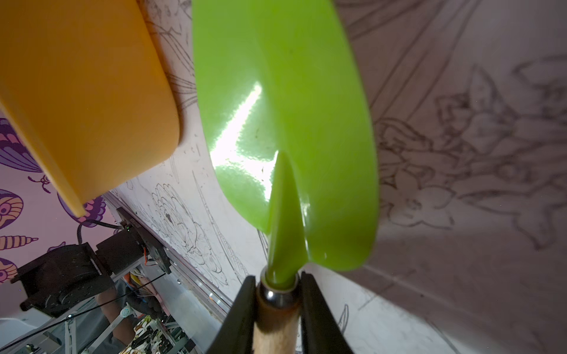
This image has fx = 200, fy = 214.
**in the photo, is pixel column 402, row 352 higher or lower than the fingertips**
Lower

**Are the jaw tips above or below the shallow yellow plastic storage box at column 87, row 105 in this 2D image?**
Below

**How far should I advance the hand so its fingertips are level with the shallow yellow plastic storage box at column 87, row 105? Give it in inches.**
1.1 in

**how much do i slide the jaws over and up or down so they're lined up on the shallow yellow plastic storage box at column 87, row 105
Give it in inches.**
Left by 3.3 in and up by 2.9 in

